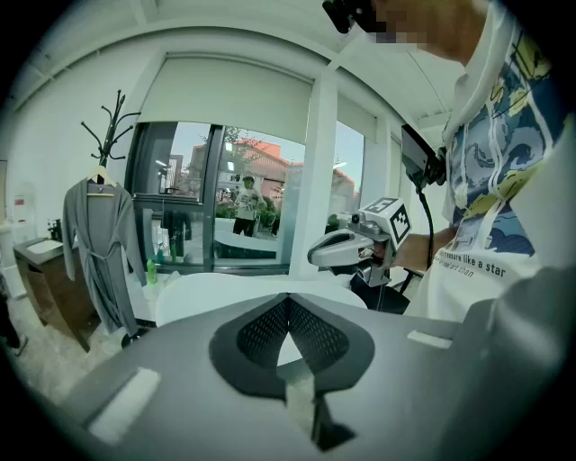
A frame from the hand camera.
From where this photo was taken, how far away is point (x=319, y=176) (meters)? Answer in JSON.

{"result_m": 1.046}

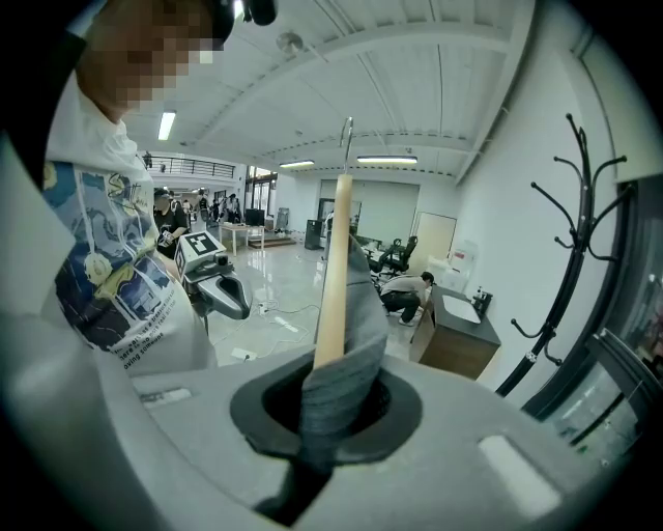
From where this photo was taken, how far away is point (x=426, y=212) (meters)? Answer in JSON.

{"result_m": 3.796}

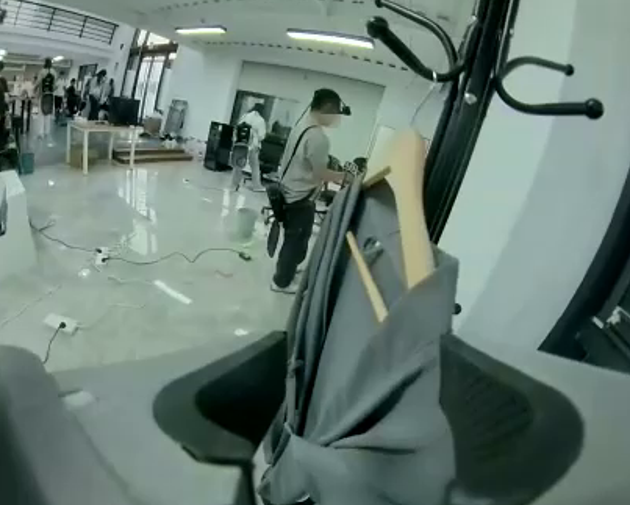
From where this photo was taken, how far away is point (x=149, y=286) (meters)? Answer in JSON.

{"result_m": 1.641}

